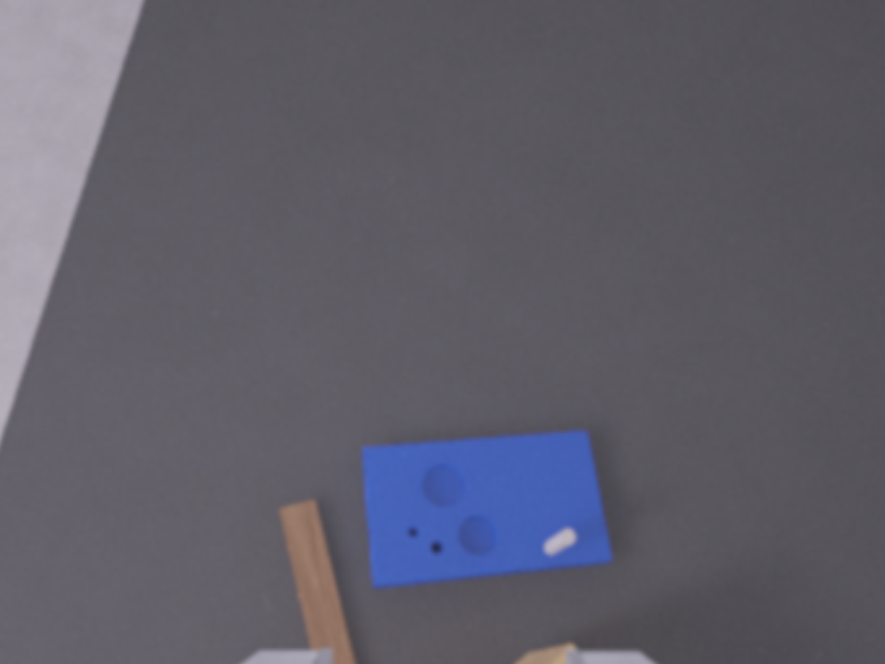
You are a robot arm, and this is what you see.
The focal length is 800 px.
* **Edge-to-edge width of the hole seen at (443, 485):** 2.5 cm
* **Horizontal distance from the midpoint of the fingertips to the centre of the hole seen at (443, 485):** 11.8 cm
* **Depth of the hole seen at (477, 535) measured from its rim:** 0.6 cm
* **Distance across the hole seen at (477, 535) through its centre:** 2.2 cm
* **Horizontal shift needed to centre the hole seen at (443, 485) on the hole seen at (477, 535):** 3.4 cm
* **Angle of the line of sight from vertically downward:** 26 deg
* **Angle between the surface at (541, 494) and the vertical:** 90 deg
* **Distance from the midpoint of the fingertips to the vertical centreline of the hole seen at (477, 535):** 10.4 cm
